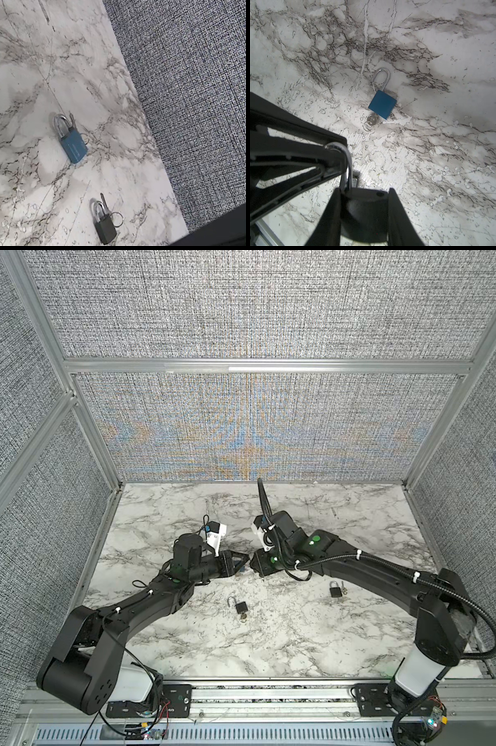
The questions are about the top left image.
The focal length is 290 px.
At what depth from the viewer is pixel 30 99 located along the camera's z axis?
0.35m

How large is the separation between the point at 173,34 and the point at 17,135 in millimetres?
541

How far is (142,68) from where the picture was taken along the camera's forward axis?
30.73 inches

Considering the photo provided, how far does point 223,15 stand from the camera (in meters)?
0.72

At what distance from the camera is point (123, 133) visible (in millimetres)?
569

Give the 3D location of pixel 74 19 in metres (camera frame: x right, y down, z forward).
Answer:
(-0.094, -0.179, 0.556)

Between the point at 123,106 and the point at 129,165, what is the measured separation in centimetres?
13.0

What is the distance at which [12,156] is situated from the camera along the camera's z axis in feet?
0.95

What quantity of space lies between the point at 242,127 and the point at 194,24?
0.792 feet

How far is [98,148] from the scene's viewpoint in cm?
46.0

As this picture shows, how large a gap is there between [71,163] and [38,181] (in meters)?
0.07

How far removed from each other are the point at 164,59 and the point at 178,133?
0.17 meters

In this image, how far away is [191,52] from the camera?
0.74 meters

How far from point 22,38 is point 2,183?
0.20 meters

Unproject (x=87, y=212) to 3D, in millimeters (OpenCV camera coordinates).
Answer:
(-47, 109, 372)

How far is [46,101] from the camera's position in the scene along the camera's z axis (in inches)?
14.94

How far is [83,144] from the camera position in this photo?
394 millimetres

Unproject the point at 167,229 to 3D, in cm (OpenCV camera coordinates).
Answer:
(8.1, 19.6, 58.5)

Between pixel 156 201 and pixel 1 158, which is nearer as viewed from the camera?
pixel 1 158
